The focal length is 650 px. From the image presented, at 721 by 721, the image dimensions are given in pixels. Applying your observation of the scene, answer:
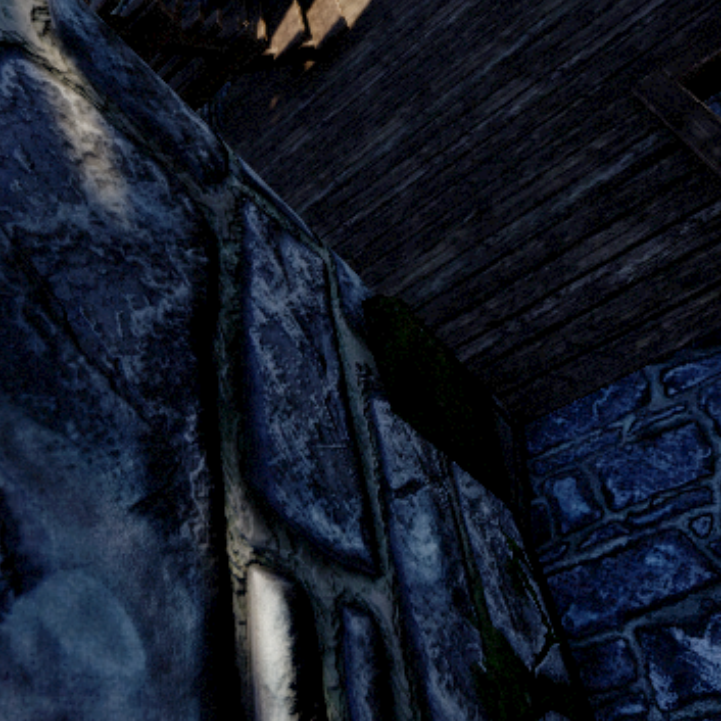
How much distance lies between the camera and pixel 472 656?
150cm

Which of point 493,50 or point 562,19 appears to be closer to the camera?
point 562,19

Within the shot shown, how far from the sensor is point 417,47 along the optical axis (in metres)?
4.98

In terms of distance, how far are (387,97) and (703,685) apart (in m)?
4.15

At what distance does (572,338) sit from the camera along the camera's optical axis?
278 cm

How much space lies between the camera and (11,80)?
1.11 metres

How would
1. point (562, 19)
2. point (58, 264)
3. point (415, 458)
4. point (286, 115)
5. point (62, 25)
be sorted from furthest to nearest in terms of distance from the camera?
point (286, 115) > point (562, 19) > point (415, 458) > point (62, 25) > point (58, 264)

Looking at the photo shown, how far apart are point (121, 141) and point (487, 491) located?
1564 millimetres

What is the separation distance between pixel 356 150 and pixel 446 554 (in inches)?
144

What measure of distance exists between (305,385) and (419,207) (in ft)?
8.67

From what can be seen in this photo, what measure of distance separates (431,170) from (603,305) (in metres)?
1.64

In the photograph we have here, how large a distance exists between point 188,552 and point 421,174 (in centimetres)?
350

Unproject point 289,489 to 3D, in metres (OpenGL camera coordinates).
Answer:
(-0.14, -0.24, -1.21)

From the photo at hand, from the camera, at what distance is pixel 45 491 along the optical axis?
75 centimetres

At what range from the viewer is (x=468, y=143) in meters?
3.93

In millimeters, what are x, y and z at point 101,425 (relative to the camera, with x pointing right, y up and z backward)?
(-366, -92, -879)

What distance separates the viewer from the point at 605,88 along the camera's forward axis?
11.4ft

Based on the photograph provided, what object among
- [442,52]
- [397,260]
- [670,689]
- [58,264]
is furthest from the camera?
[442,52]

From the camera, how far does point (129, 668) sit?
0.73m

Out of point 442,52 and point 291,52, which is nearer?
point 442,52

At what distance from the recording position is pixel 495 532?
2086 mm

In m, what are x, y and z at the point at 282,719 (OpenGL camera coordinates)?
(-0.11, -0.50, -0.90)

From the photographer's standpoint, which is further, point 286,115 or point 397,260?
point 286,115
